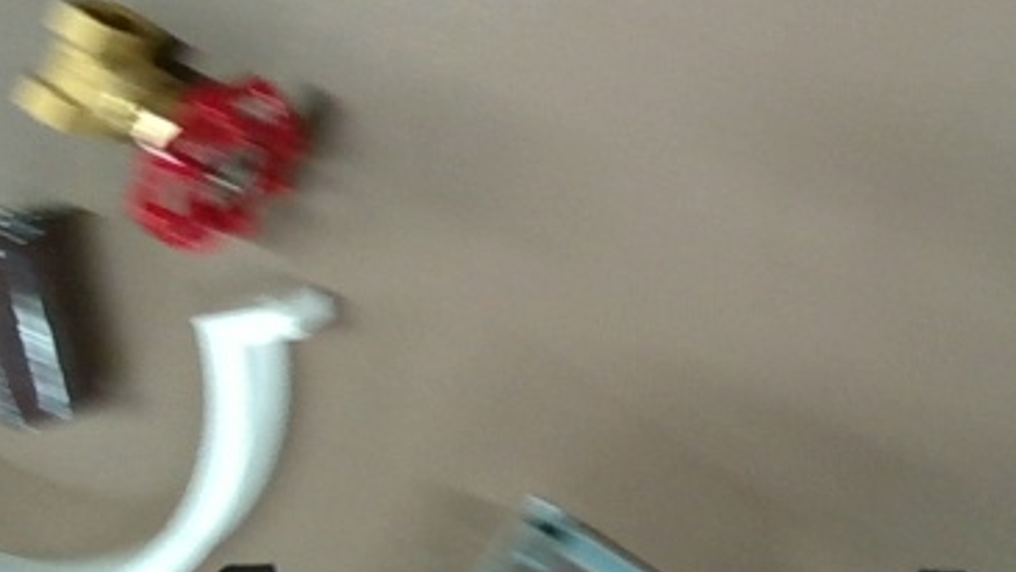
(1) From which side should air be blown at the red valve @ [201, 187] to move it away from the photo's middle, right or left?
Solution: right
(2) Starting from the centre of the picture, which direction leads away from the red valve @ [201, 187], left or right?
Solution: right
